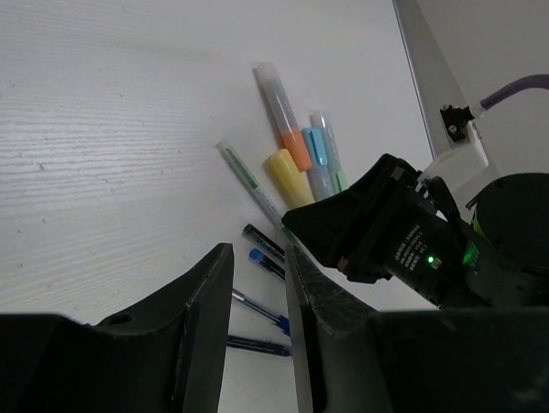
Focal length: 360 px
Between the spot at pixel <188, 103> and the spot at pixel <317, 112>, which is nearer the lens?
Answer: The spot at pixel <188, 103>
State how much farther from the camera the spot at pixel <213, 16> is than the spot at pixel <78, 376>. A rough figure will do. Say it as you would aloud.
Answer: Thirty-one centimetres
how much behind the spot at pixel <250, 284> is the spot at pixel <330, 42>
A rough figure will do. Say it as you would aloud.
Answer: Sixteen centimetres
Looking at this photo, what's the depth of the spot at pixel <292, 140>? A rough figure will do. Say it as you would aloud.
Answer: Thirty-seven centimetres
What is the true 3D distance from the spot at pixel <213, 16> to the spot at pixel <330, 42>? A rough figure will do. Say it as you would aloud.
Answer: Nineteen centimetres
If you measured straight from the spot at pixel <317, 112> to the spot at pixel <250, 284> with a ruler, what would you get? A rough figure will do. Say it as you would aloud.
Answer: Twenty-two centimetres
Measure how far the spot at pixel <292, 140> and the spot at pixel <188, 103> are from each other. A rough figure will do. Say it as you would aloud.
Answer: Eleven centimetres
